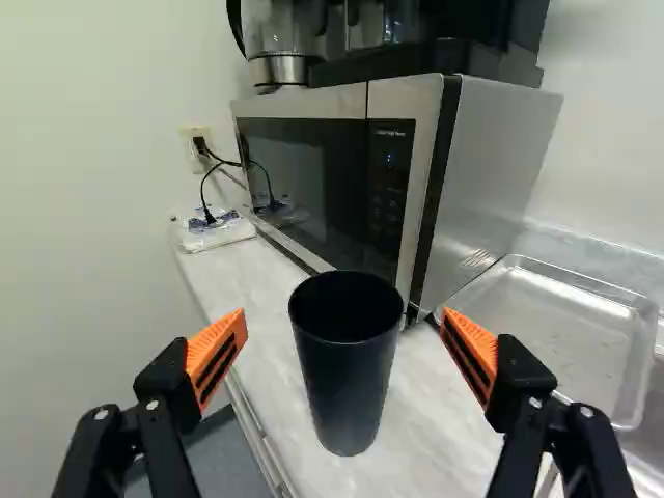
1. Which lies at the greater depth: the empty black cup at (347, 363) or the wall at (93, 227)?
The wall
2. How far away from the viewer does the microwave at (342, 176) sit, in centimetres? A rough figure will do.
33 cm
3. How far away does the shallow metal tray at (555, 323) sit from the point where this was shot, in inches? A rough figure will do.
16 in
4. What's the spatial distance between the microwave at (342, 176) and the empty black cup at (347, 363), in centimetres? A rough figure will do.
24 cm
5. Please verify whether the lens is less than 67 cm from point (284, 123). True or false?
True
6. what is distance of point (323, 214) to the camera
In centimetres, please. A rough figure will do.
40 cm
